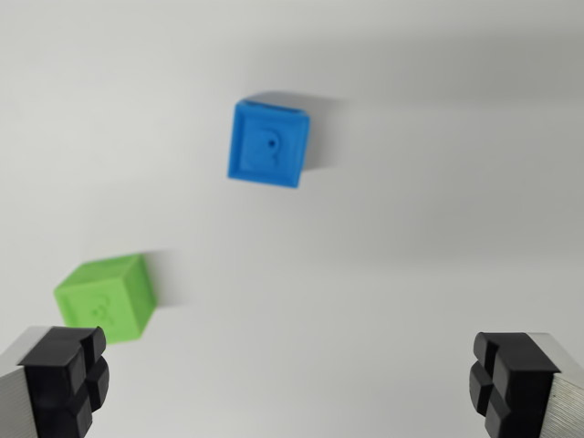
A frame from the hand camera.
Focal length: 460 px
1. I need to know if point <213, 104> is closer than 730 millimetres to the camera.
yes
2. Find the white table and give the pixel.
<438, 182>
